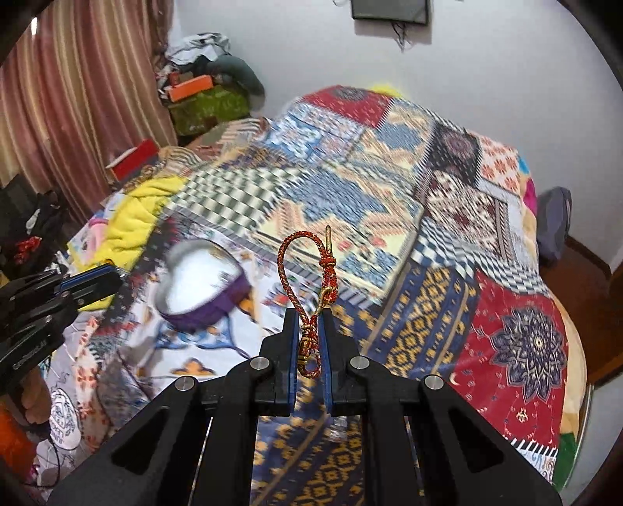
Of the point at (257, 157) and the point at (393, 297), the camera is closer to the point at (393, 297).
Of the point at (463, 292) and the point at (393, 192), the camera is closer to the point at (463, 292).
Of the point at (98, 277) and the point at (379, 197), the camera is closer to the point at (98, 277).
